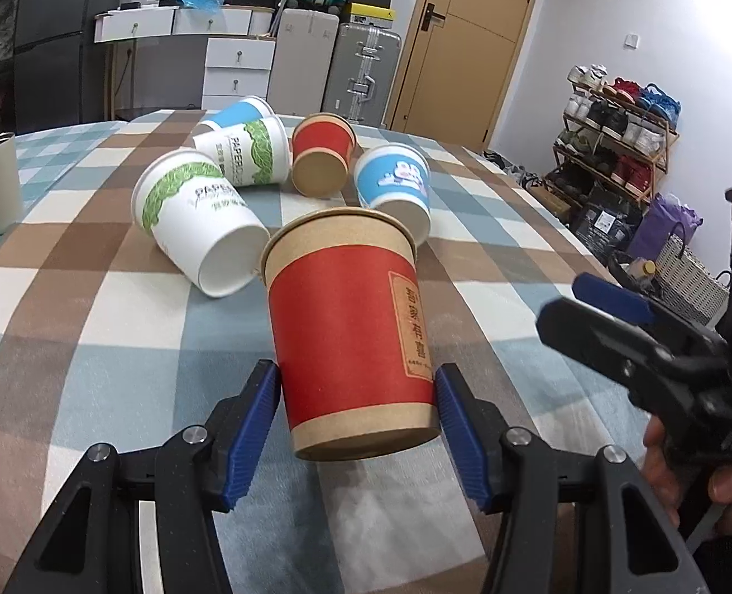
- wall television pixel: No wall television visible
